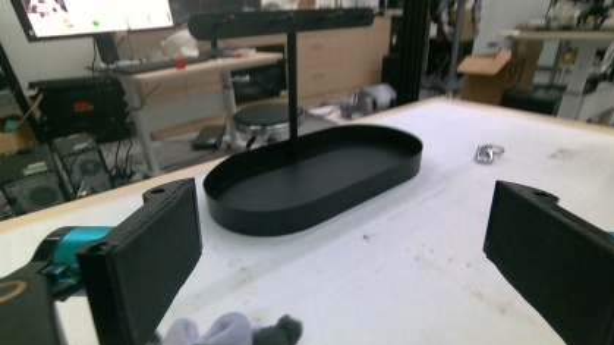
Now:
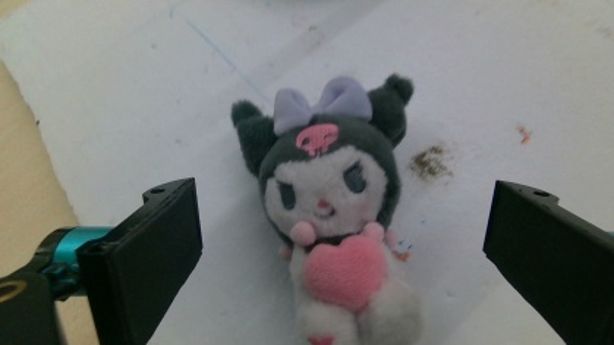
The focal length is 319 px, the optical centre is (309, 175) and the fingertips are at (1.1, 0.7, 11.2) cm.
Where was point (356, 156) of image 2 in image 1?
out of view
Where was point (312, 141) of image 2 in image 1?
out of view
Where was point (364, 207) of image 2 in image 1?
out of view
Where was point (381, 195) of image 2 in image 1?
out of view
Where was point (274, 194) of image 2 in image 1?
out of view
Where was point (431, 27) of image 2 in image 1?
[340, 277]
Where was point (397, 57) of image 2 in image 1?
[307, 301]
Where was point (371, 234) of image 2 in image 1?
out of view
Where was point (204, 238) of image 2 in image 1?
out of view
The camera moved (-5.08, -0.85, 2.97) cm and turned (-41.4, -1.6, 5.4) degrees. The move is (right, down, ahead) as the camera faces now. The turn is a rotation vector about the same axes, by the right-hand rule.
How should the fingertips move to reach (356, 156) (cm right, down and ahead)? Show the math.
Same point in image 1: out of view, so can't triangulate
Depth ≈ 12.4 cm
Right of the camera = (x - centre x) * depth / focal length = (356 - 309) * 12.4 / 319 = 1.8 cm
Down from the camera = (y - centre y) * depth / focal length = (156 - 175) * 12.4 / 319 = -0.7 cm
From the fingertips = (right, down, depth) - fingertips = (1.8, -0.7, 12.4) - (1.1, 0.7, 11.2) = (0.7, -1.4, 1.2) cm
Would closing now pinch that exact spot? no
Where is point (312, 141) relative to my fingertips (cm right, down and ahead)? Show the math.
Same point in image 1: out of view, so can't triangulate
Depth ≈ 13.2 cm
Right of the camera = (x - centre x) * depth / focal length = (312 - 309) * 13.2 / 319 = 0.1 cm
Down from the camera = (y - centre y) * depth / focal length = (141 - 175) * 13.2 / 319 = -1.4 cm
From the fingertips = (right, down, depth) - fingertips = (0.1, -1.4, 13.2) - (1.1, 0.7, 11.2) = (-1.0, -2.1, 2.0) cm
Would closing now pinch that exact spot? no
